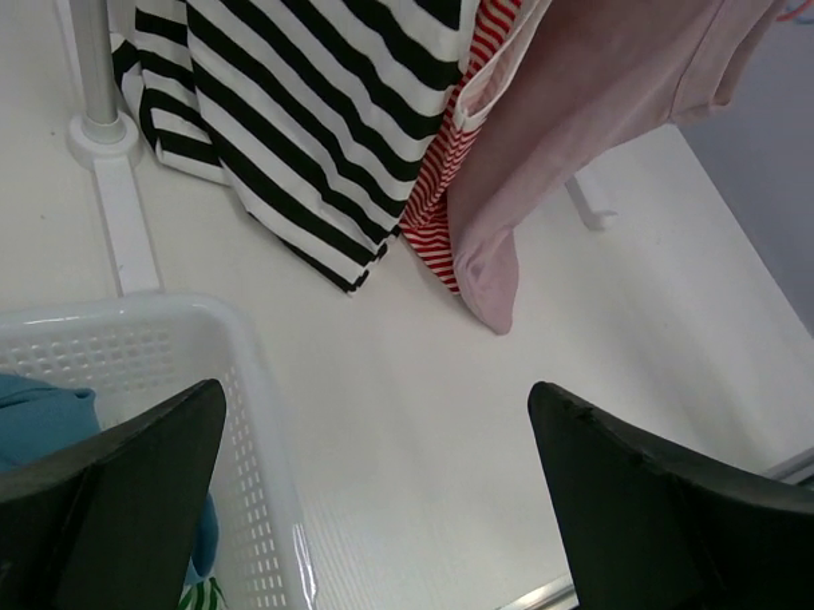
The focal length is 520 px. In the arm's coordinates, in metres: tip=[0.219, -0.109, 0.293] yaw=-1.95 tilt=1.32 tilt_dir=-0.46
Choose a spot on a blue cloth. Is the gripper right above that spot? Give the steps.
Blue cloth: pixel (24, 418)
Spot straight below the gripper: (288, 486)
Offset right in the image ≈ -0.155 m
Offset up in the image ≈ 0.032 m
Image right, in the arm's axes = (cos(yaw), sin(yaw)) = (cos(-1.95), sin(-1.95)) = (-0.370, -0.929)
Image up, in the arm's axes = (-sin(yaw), cos(yaw)) = (0.929, -0.370)
Move = offset right · image right + offset up · image up = -0.155 · (-0.370, -0.929) + 0.032 · (0.929, -0.370) = (0.087, 0.132) m
New position = tip + move = (0.219, -0.109) + (0.087, 0.132) = (0.306, 0.023) m
Length of the move = √(0.087² + 0.132²) = 0.158 m
Lined up (within 0.02 m)? 0.158 ≥ 0.02, so no
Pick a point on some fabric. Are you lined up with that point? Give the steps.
Fabric: pixel (613, 70)
Spot straight below the gripper: (288, 486)
Offset right in the image ≈ 0.172 m
Offset up in the image ≈ 0.256 m
Image right, in the arm's axes = (cos(yaw), sin(yaw)) = (cos(-1.95), sin(-1.95)) = (-0.370, -0.929)
Image up, in the arm's axes = (-sin(yaw), cos(yaw)) = (0.929, -0.370)
Move = offset right · image right + offset up · image up = 0.172 · (-0.370, -0.929) + 0.256 · (0.929, -0.370) = (0.174, -0.255) m
New position = tip + move = (0.219, -0.109) + (0.174, -0.255) = (0.393, -0.364) m
Length of the move = √(0.174² + (-0.255)²) = 0.309 m
Lined up (within 0.02 m)? 0.309 ≥ 0.02, so no
